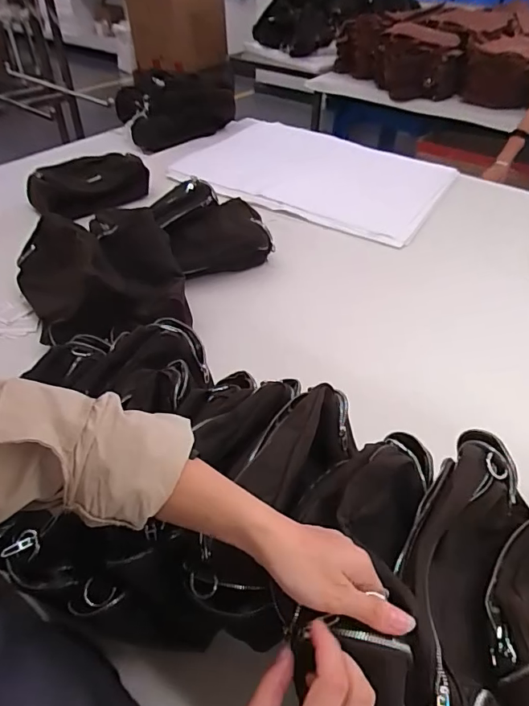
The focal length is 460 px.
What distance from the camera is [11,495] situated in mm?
310

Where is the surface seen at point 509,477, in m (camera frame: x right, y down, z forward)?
(0.265, 0.135, 0.498)

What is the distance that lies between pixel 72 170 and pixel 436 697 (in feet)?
4.313

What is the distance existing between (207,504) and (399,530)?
0.793ft

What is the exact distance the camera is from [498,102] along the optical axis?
7.535 ft

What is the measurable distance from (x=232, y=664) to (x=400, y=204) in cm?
142.7

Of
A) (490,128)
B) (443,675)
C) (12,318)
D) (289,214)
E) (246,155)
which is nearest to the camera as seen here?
(443,675)

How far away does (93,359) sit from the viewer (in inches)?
23.79

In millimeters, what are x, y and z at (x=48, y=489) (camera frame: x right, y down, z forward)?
(-158, 100, 335)

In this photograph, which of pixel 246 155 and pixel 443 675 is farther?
pixel 246 155

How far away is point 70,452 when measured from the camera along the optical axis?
321 mm

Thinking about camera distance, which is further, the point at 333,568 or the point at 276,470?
the point at 276,470

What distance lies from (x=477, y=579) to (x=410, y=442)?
154mm

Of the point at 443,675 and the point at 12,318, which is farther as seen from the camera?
the point at 12,318

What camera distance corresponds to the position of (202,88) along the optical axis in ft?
5.244

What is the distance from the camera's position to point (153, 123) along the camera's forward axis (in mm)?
1650

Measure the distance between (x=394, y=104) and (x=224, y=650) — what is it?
2641 millimetres

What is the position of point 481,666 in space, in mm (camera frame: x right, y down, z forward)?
(199, 288, 422)

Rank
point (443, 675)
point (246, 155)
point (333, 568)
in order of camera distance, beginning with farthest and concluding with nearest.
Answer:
point (246, 155), point (443, 675), point (333, 568)

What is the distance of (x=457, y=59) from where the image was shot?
90.96 inches

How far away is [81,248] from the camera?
0.773 m

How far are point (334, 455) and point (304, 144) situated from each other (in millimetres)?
1403

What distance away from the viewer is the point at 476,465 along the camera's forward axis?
19.81 inches
